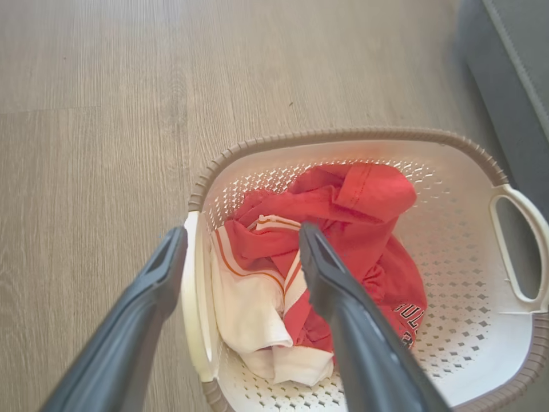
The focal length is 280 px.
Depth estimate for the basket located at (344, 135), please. 10.0in.
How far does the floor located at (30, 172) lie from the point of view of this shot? 13.0in.
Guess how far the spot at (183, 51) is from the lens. 16.5in.
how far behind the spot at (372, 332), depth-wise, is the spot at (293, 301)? 7.6in.
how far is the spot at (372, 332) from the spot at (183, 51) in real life 18.7in.
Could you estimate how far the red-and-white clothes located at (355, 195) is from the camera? 10.2in.
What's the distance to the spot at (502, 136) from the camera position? 16.7in.
